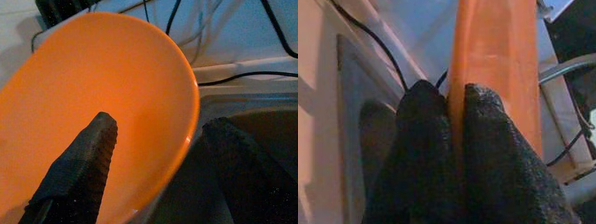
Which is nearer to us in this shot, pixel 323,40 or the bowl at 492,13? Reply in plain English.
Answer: The bowl at 492,13 is closest.
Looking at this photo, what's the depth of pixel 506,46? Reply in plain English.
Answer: 0.191 meters from the camera.
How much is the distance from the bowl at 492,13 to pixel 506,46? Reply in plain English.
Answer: approx 0.026 meters
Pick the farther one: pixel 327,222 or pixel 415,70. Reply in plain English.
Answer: Pixel 415,70 is the farther one.
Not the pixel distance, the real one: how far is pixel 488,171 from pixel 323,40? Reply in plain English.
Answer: Around 0.327 meters, point to point.
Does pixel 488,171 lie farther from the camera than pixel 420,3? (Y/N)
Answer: N.
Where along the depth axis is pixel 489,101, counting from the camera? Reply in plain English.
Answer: Close to 0.084 meters.
